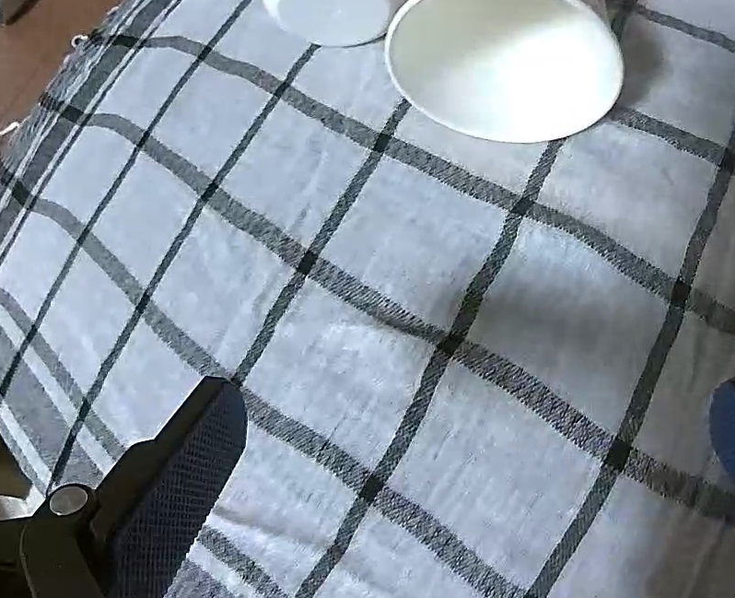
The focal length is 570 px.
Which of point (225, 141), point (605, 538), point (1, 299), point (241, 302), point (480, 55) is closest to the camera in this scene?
point (605, 538)

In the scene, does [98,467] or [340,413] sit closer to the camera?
[340,413]

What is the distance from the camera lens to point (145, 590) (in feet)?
0.245

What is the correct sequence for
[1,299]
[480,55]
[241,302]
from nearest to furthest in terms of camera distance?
[480,55] → [241,302] → [1,299]

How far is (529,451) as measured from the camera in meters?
0.158

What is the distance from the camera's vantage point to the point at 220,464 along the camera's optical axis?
4.09 inches

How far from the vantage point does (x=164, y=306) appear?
21.8cm

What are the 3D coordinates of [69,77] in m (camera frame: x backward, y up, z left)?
(-0.306, 0.129, 0.197)

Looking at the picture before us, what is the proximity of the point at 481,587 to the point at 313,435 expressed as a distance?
71 millimetres

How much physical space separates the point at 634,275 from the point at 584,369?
3.4 centimetres

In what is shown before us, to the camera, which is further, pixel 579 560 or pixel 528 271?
pixel 528 271

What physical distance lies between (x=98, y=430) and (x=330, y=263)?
0.122 m

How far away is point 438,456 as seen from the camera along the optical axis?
166 mm

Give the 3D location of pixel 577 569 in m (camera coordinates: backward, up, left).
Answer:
(-0.142, -0.080, -0.055)

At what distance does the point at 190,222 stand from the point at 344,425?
10.8cm

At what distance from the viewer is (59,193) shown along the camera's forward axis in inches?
10.54

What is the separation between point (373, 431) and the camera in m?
0.175

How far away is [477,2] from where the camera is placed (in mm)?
147

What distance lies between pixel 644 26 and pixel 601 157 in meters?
0.067

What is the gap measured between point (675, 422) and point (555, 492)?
40 millimetres

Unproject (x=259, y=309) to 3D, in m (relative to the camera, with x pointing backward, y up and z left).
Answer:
(-0.203, -0.004, 0.039)

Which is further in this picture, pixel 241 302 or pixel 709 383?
pixel 241 302

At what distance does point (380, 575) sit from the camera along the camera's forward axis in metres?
0.160
